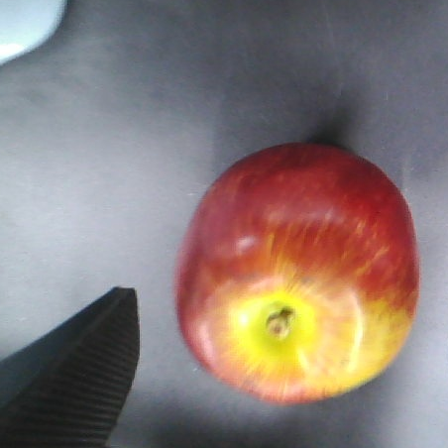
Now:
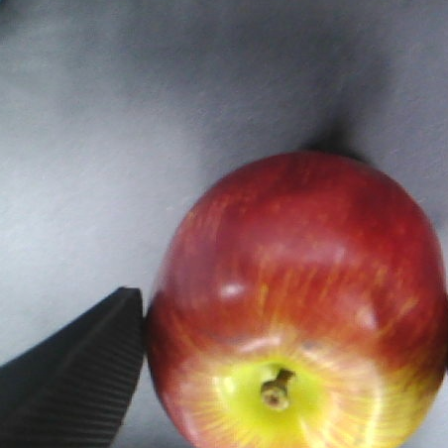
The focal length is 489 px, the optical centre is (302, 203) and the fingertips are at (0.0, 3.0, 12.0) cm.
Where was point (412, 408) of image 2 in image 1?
[386, 336]
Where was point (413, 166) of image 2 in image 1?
[399, 159]
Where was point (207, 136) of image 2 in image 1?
[225, 132]
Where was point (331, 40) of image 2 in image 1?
[331, 54]
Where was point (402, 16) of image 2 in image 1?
[391, 36]
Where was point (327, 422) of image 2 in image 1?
[319, 347]
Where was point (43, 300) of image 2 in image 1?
[76, 275]
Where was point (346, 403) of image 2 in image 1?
[333, 329]
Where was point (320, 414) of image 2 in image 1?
[314, 341]
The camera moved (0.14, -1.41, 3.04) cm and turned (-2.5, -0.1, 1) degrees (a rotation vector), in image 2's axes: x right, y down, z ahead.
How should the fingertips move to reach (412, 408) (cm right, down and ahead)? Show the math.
In image 1: (386, 336)
Lens distortion: small
With the camera's turn undone = (386, 336) rotated by (2.5, 0.1, -1) degrees = (388, 312)
Parallax in y = 312 - 408 = -96 px
Pixels from centre = 312 - 203 = 109 px
Depth = (focal length · move down - pixels from centre · move ahead) / parallax = (489 · (-1.41) - 109 · 3.04) / (-96) = (-689.49 - 331.36) / (-96) = -1020.85 / (-96) = 10.6 cm
Right of the camera = (x - centre x) · depth / focal length = (412 - 302) · 10.6 / 489 = 2.4 cm
Down from the camera = (y - centre y) · depth / focal length = (408 - 203) · 10.6 / 489 = 4.4 cm
Offset = (right, down, depth) - fingertips = (2.4, 4.4, 10.6) - (0.0, 3.0, 12.0) = (2.4, 1.4, -1.4) cm
If I closed now, would that point be between the fingertips? maybe
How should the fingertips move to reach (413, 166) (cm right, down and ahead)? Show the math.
In image 1: (399, 159)
Lens distortion: small
With the camera's turn undone = (399, 159) rotated by (2.5, 0.1, -1) degrees = (399, 136)
Parallax in y = 136 - 166 = -30 px
Pixels from centre = 136 - 203 = -67 px
Depth = (focal length · move down - pixels from centre · move ahead) / parallax = (489 · (-1.41) - (-67) · 3.04) / (-30) = (-689.49 - (-203.68)) / (-30) = -485.81 / (-30) = 16.2 cm
Right of the camera = (x - centre x) · depth / focal length = (413 - 302) · 16.2 / 489 = 3.7 cm
Down from the camera = (y - centre y) · depth / focal length = (166 - 203) · 16.2 / 489 = -1.2 cm
Offset = (right, down, depth) - fingertips = (3.7, -1.2, 16.2) - (0.0, 3.0, 12.0) = (3.7, -4.2, 4.2) cm
If I closed now, would that point be between the fingertips? no
